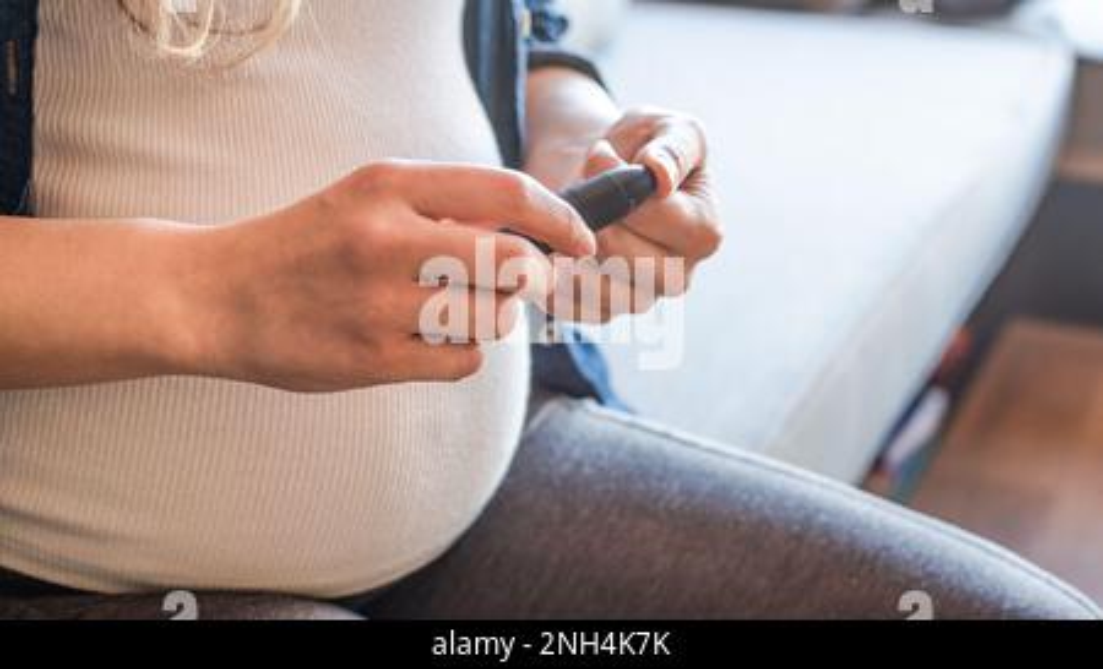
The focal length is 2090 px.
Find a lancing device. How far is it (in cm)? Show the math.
Pixel: (609, 197)
Opposite edges: (533, 241), (653, 175)
Apparent size = √((653 - 533)² + (241 - 175)²) = 137 px
Physical size ≈ 5.5 cm
Distance from the camera = focal length · physical size / apparent size = 2090 · 5.5 / 137 = 83.9 cm
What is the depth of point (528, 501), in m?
1.01
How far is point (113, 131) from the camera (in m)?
0.85
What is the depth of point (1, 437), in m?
0.85
